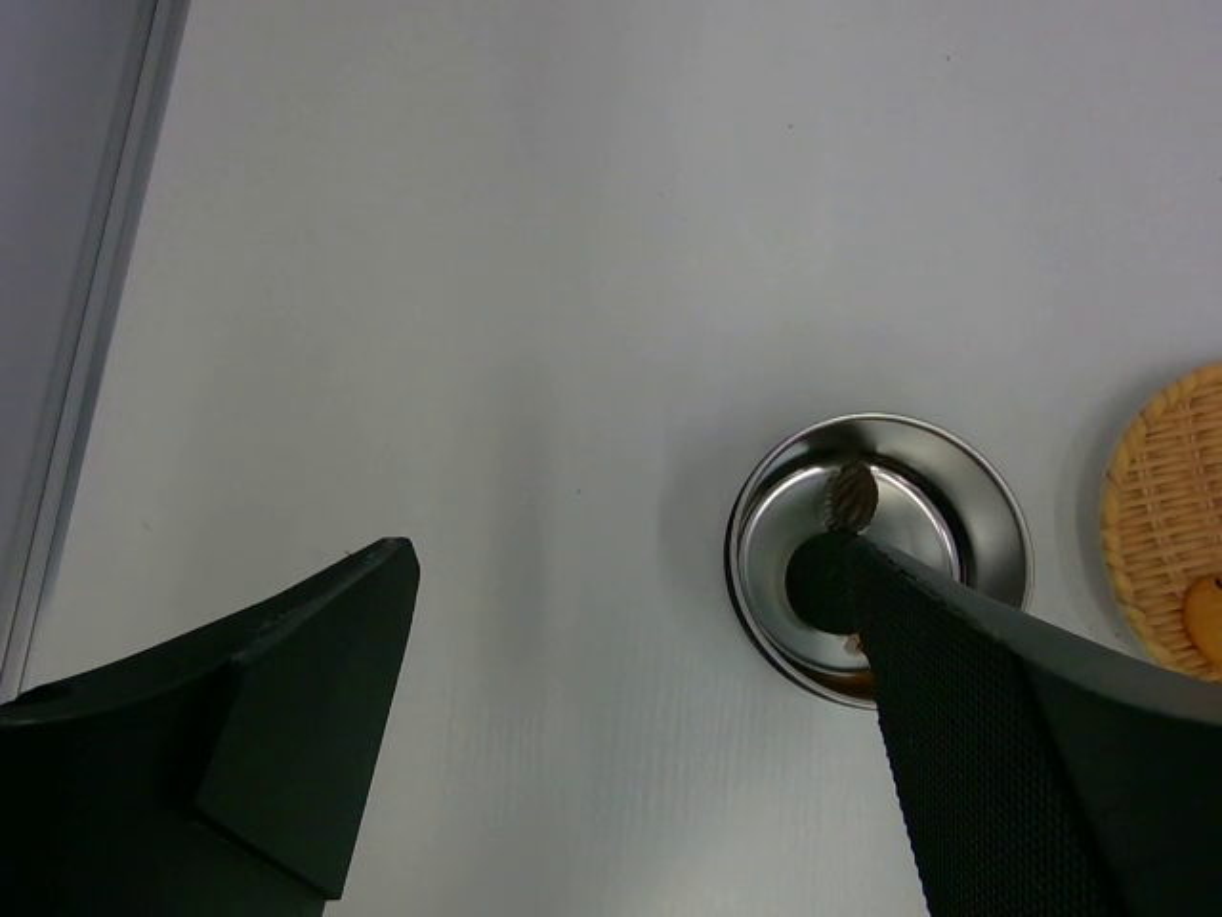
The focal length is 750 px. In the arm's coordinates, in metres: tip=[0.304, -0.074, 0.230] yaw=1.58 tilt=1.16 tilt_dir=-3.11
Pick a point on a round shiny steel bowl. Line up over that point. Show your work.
Round shiny steel bowl: pixel (948, 511)
Going straight down, the gripper lands at: (652, 627)
Offset right in the picture ≈ 0.135 m
Offset up in the picture ≈ 0.051 m
Picture right, in the arm's axes = (cos(yaw), sin(yaw)) = (cos(1.58), sin(1.58)) = (-0.009, 1.000)
Picture up, in the arm's axes = (-sin(yaw), cos(yaw)) = (-1.000, -0.009)
Move = offset right · picture right + offset up · picture up = 0.135 · (-0.009, 1.000) + 0.051 · (-1.000, -0.009) = (-0.052, 0.135) m
Goal = tip + move = (0.304, -0.074) + (-0.052, 0.135) = (0.252, 0.061) m
Distance to move = √((-0.052)² + 0.135²) = 0.145 m
Already lined up (within 0.02 m)? 0.145 ≥ 0.02, so no
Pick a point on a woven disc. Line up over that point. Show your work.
Woven disc: pixel (1165, 476)
Going straight down, the gripper lands at: (652, 627)
Offset right in the picture ≈ 0.235 m
Offset up in the picture ≈ 0.065 m
Picture right, in the arm's axes = (cos(yaw), sin(yaw)) = (cos(1.58), sin(1.58)) = (-0.009, 1.000)
Picture up, in the arm's axes = (-sin(yaw), cos(yaw)) = (-1.000, -0.009)
Move = offset right · picture right + offset up · picture up = 0.235 · (-0.009, 1.000) + 0.065 · (-1.000, -0.009) = (-0.067, 0.234) m
Goal = tip + move = (0.304, -0.074) + (-0.067, 0.234) = (0.237, 0.160) m
Distance to move = √((-0.067)² + 0.234²) = 0.243 m
Already lined up (within 0.02 m)? 0.243 ≥ 0.02, so no
